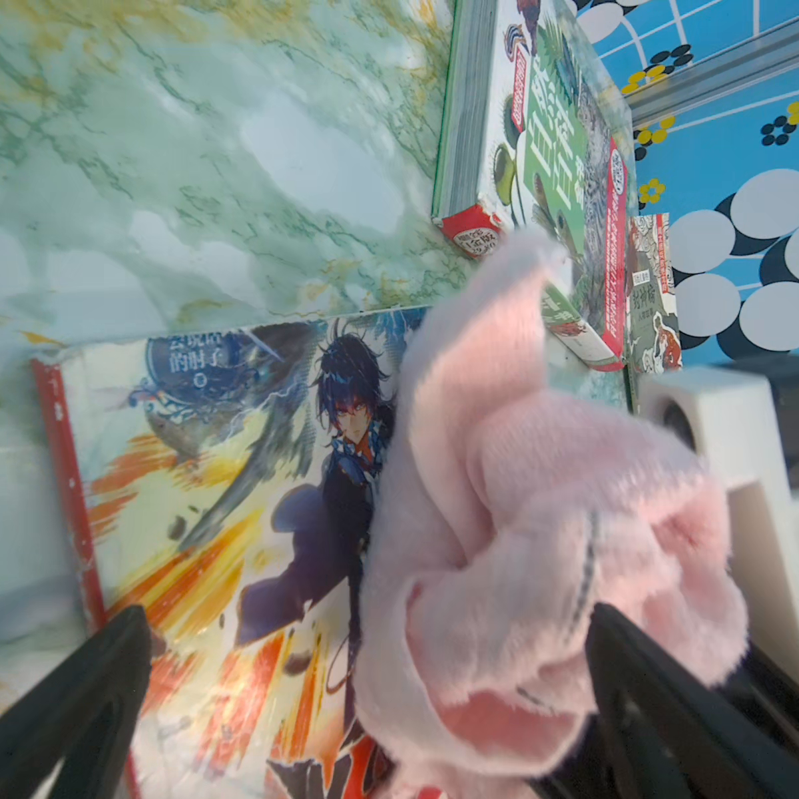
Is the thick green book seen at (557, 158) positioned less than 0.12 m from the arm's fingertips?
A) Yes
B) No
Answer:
B)
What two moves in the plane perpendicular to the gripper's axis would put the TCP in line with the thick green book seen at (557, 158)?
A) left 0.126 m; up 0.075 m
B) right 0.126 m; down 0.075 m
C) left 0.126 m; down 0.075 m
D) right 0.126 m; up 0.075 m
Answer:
D)
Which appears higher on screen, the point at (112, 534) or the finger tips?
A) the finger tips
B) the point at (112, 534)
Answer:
B)
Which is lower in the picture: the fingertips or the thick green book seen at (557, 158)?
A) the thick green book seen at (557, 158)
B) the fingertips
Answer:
B)
